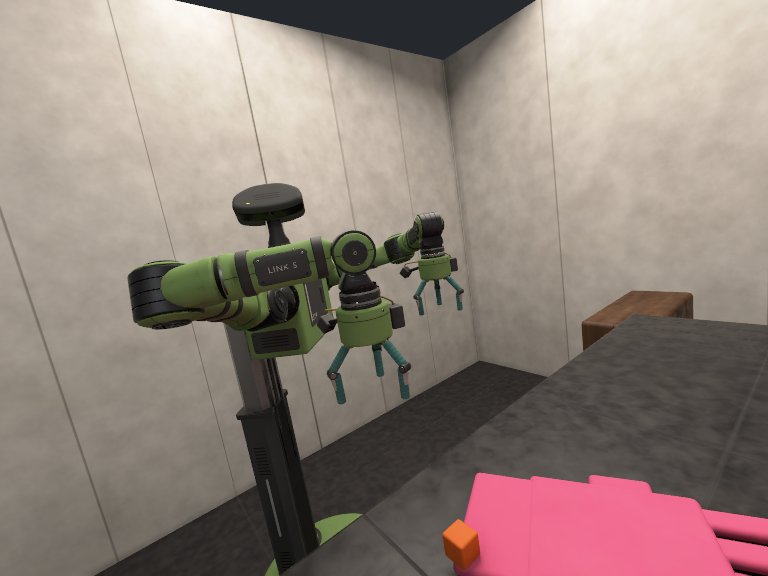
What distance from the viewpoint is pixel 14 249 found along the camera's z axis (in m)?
1.429

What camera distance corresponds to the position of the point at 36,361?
148.0cm

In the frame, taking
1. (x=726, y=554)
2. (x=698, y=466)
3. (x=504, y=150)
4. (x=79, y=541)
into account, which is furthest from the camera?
(x=504, y=150)

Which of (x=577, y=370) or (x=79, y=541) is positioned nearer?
(x=577, y=370)

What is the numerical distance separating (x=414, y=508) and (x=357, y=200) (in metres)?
2.057

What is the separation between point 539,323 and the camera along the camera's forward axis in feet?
8.942

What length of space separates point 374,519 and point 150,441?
163.0 centimetres

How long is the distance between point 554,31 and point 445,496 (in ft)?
8.803

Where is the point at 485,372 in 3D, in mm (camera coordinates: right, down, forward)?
(873, 726, 3026)

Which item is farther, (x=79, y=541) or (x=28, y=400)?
(x=79, y=541)

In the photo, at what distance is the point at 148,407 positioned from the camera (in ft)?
5.664

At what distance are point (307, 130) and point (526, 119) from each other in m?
1.502

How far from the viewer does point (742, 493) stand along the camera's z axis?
1.822ft

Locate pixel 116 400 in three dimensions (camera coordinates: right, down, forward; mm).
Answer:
(-1253, 527, 1649)

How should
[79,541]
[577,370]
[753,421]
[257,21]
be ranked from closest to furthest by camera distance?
[753,421]
[577,370]
[79,541]
[257,21]

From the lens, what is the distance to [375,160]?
8.180ft

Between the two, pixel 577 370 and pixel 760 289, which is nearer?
pixel 577 370

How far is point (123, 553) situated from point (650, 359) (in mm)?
2382

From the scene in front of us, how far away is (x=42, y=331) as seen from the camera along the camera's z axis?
58.58 inches

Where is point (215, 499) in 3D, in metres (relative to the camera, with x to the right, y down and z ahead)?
(-0.924, 1.159, 1.929)

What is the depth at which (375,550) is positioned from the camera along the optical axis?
56.0 cm

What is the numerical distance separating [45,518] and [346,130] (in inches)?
98.86

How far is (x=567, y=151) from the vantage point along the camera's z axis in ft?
7.509
